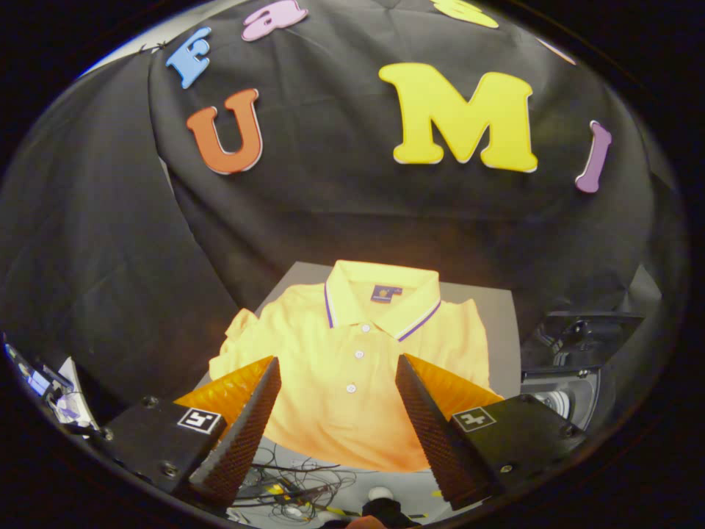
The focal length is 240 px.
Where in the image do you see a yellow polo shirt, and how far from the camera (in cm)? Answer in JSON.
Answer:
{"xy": [349, 367], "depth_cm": 22.0}

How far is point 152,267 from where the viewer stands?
2.161ft

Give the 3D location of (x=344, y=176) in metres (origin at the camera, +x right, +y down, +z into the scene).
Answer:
(-0.021, -0.279, 0.615)

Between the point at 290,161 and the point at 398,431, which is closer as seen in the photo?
the point at 398,431

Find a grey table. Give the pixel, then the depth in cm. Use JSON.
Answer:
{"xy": [496, 330], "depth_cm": 26.1}

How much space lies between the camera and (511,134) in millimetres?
378

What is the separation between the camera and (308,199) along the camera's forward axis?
2.292 feet

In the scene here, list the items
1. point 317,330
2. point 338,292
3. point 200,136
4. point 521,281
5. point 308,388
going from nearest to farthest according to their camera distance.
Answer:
point 308,388
point 317,330
point 338,292
point 200,136
point 521,281

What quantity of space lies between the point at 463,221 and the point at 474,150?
0.799 feet

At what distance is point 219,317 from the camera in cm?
103.2

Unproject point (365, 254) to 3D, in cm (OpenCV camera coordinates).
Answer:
(4.3, -3.8, 79.3)

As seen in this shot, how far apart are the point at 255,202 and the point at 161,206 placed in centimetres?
39.3

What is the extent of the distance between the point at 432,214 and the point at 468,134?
11.19 inches

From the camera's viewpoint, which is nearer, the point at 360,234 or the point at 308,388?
the point at 308,388

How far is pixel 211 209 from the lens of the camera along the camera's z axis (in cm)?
79.0

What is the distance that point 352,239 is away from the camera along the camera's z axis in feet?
2.510

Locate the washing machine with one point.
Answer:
(562, 367)

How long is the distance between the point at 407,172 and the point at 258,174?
0.456m

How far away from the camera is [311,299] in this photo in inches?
12.29

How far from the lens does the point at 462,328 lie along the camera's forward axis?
0.247 m
